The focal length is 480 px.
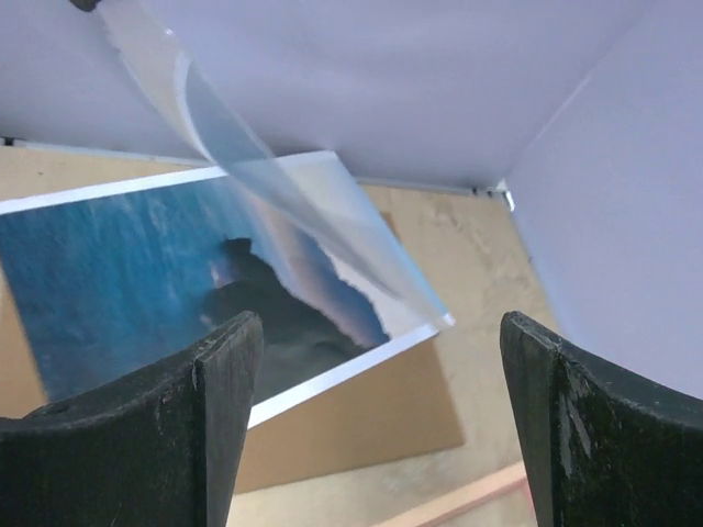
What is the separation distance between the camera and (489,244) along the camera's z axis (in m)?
0.67

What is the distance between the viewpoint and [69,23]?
0.48 meters

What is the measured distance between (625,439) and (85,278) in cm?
48.4

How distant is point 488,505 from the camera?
45.6 centimetres

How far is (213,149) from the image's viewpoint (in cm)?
60.4

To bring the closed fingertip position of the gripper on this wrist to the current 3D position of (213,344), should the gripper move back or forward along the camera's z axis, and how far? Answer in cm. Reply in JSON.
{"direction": "back", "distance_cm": 3.5}

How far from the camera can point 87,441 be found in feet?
0.21

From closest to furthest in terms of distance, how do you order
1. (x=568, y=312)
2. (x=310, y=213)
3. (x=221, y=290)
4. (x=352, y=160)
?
1. (x=221, y=290)
2. (x=310, y=213)
3. (x=568, y=312)
4. (x=352, y=160)

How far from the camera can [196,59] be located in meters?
0.53

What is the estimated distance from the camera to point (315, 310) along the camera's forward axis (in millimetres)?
516

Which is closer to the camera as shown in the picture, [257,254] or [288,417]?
[288,417]

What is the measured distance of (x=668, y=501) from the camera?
0.195 ft

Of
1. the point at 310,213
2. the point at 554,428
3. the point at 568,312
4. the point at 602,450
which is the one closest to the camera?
the point at 602,450

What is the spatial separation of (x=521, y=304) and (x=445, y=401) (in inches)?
7.86

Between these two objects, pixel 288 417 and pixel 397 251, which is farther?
pixel 397 251

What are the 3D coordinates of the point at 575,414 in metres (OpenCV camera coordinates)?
(0.043, 0.029, 0.088)

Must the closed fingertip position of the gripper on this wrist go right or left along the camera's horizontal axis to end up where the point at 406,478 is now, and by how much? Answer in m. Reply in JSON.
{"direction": "right", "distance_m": 0.044}

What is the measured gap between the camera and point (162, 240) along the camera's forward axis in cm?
50.5

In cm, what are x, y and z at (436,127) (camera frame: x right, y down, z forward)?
(12.1, -19.1, 66.9)

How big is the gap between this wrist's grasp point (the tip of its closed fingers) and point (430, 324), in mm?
418

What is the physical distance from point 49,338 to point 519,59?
594mm

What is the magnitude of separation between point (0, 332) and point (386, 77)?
47.1 centimetres

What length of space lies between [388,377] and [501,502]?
0.17 meters

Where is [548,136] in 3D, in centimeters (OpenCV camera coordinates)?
(29.6, -19.0, 69.6)

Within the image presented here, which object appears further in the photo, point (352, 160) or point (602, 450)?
point (352, 160)

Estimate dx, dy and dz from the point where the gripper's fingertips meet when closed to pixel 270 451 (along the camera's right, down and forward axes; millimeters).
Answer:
(-80, 148, 273)

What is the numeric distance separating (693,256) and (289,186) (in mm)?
468
